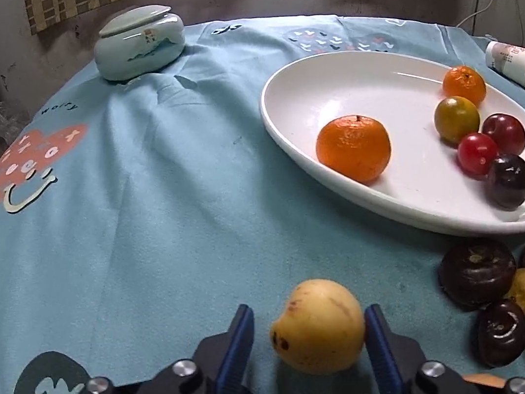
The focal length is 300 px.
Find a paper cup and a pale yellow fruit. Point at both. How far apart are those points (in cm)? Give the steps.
Paper cup: at (516, 63), depth ≈ 32.8 cm
Pale yellow fruit: at (317, 335), depth ≈ 10.3 cm
Offset in the image plane ≈ 44.1 cm
Depth offset = 32.8 - 10.3 = 22.5 cm
Total distance = √(offset in the image plane² + depth offset²) = √(44.1² + 22.5²) = 49.5 cm
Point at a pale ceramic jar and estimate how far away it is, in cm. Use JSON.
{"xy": [145, 38], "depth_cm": 28.0}
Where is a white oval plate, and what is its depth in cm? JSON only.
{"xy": [423, 189], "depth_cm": 18.4}
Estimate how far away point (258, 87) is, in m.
0.265
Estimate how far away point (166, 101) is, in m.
0.258
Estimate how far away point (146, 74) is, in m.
0.309
